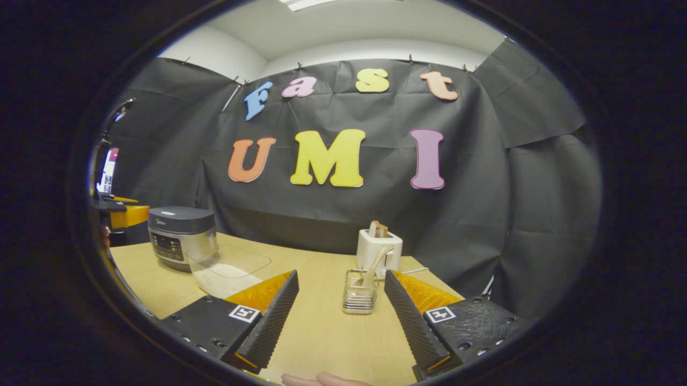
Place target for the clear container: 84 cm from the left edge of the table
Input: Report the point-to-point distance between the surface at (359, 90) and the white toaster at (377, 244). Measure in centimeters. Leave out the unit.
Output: 91.1
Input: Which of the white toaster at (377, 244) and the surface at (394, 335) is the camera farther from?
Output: white toaster at (377, 244)
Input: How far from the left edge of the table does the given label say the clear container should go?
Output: The label says it should go 84 cm from the left edge of the table.
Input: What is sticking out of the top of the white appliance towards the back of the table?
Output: Slices of bread are sticking out of the top of it.
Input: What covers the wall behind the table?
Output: Black fabric or sheeting
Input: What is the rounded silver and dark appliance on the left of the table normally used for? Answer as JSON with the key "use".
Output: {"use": "cooking rice"}
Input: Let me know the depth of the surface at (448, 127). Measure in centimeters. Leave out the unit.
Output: 66.6
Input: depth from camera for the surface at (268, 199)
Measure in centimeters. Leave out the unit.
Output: 84.9
